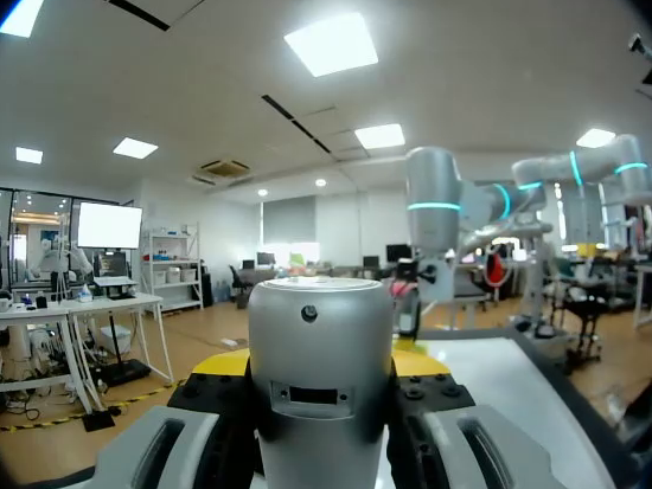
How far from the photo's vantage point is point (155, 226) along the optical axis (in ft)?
13.038

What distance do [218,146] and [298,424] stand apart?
147.02 inches

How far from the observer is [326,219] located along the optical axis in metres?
5.261

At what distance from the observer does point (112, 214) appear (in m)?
1.483

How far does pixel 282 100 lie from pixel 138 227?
187.9 cm

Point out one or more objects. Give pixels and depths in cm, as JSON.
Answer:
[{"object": "probe", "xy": [320, 353], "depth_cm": 6.8}]

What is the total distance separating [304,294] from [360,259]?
4.932 metres

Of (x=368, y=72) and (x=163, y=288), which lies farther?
(x=163, y=288)

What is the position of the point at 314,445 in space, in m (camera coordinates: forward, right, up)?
(0.063, -0.004, -0.067)

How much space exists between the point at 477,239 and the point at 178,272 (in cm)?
458.4

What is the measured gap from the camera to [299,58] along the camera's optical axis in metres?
1.674

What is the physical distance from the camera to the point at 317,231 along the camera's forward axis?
5.319m

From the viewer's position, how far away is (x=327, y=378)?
6.7cm

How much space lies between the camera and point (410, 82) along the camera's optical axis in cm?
198.5

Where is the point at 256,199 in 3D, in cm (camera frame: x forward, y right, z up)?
(569.6, -163.0, 105.9)

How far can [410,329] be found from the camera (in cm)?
42.6

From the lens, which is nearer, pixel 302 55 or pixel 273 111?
pixel 302 55

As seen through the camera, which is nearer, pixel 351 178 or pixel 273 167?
pixel 273 167
